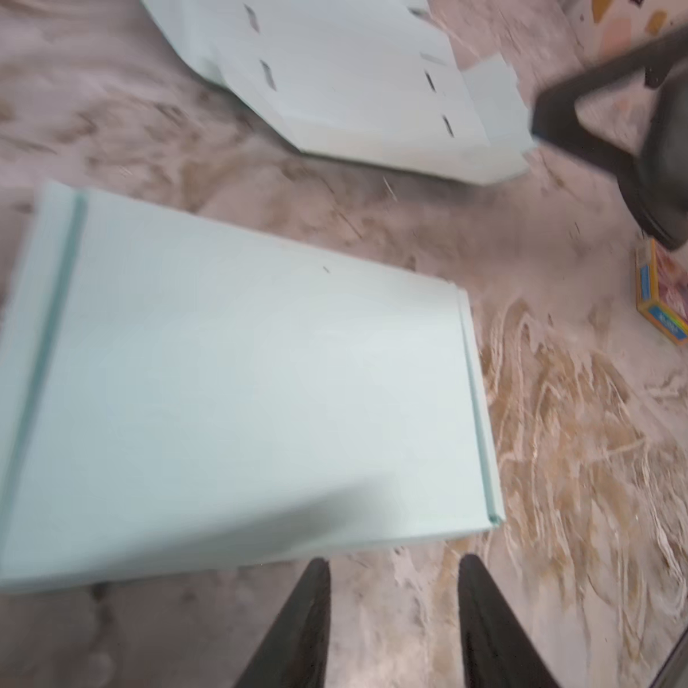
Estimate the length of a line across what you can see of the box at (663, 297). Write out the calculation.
True span ≈ 9.7 cm
Edges: (656, 241), (669, 338)
Apparent span = √((669 - 656)² + (338 - 241)²) = 98 px
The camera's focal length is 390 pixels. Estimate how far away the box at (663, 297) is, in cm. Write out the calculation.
Depth = focal length × true span / apparent span = 390 × 9.7 / 98 = 38.6 cm
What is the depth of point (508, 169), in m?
0.30
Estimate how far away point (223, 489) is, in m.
0.11
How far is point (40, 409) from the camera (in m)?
0.10
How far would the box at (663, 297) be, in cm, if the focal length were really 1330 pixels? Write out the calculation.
Depth = focal length × true span / apparent span = 1330 × 9.7 / 98 = 131.6 cm
